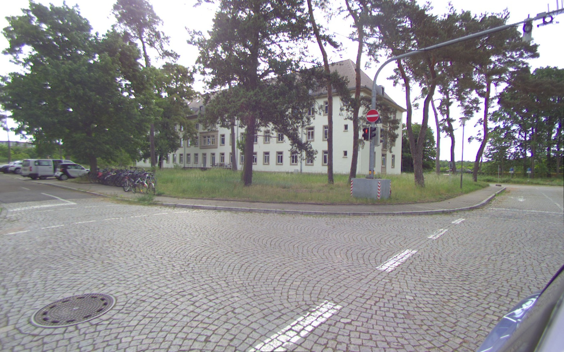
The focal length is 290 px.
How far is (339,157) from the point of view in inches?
1595

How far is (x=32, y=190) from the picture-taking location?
15622 mm

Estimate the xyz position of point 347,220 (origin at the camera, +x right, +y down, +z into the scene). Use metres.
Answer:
(2.05, 1.37, 8.68)

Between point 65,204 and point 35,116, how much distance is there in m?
12.1

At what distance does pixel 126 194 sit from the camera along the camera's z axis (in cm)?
1465

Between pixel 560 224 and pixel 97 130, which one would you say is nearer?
pixel 560 224

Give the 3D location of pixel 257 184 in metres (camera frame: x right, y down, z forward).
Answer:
(-1.30, 0.75, 18.45)

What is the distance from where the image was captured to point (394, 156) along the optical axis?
4840cm

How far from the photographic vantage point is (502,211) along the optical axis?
11.7 metres

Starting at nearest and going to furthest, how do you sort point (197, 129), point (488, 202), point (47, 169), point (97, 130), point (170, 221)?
1. point (170, 221)
2. point (488, 202)
3. point (97, 130)
4. point (47, 169)
5. point (197, 129)

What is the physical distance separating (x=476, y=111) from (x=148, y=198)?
45.8 meters

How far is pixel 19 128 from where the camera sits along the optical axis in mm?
41044

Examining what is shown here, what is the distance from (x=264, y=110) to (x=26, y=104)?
56.4 feet

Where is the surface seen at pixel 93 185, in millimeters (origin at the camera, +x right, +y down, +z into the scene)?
(-12451, 841, 19672)

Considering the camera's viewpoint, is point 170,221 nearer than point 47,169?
Yes

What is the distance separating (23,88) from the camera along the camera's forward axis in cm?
1902

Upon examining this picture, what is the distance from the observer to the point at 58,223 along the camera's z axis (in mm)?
7442

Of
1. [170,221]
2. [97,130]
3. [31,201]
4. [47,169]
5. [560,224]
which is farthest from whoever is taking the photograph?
[47,169]

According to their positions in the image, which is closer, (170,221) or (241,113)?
(170,221)

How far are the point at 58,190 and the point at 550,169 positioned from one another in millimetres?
98096

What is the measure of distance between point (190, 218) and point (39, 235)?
3.38 meters

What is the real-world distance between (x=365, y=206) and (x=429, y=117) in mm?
10637

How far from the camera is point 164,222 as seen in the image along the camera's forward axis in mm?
7749
